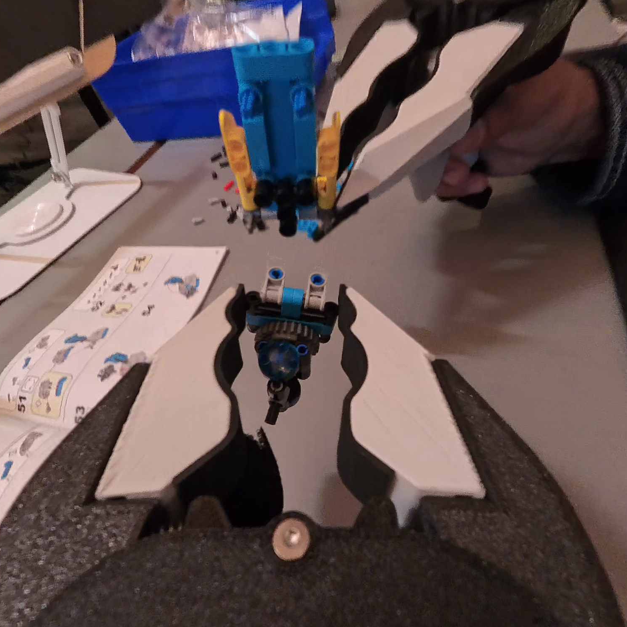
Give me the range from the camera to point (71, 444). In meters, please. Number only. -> 0.066
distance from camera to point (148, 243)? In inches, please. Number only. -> 13.4
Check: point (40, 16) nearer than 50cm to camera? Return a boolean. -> true
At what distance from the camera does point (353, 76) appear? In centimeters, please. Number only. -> 16.0
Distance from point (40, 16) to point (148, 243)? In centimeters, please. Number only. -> 21.1
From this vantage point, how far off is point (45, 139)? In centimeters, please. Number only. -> 243.6
